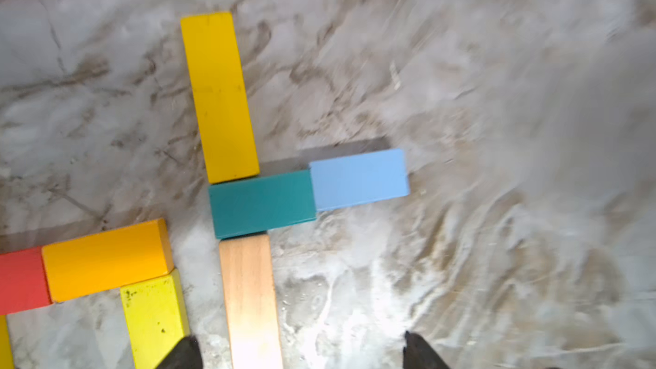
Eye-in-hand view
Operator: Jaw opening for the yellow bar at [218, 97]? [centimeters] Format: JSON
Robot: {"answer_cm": 2.9}
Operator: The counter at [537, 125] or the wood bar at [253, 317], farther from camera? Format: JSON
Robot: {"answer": "counter"}
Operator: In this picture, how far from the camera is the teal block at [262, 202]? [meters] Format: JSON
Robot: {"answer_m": 0.181}
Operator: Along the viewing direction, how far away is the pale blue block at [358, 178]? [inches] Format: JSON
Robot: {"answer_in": 7.5}
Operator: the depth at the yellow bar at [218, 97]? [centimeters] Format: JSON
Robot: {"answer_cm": 17.9}
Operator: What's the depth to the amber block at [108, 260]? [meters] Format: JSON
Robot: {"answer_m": 0.169}
